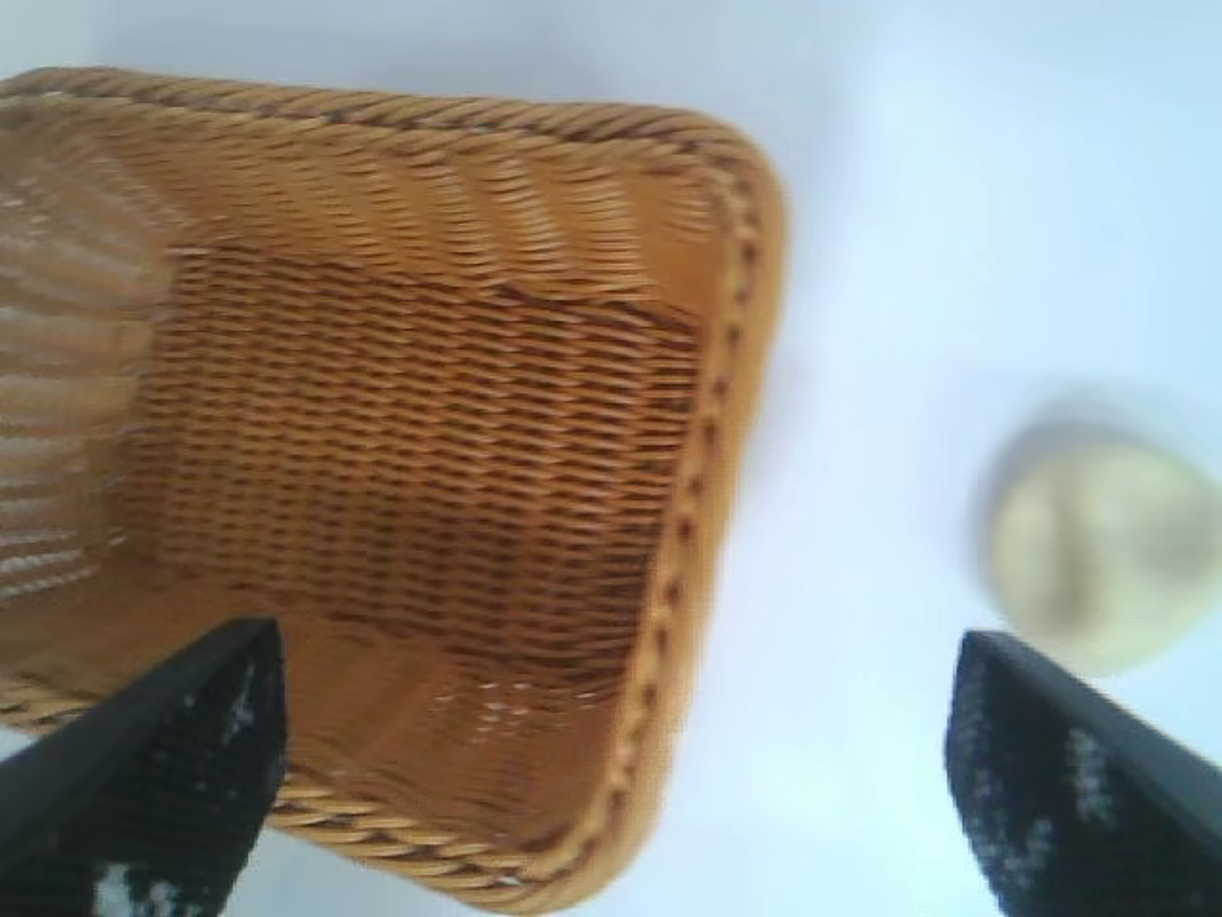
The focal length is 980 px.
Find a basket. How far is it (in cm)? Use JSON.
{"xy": [384, 373], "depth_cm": 34.8}
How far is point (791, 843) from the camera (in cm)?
28.7
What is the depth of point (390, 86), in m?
0.366
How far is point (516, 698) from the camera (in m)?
0.300
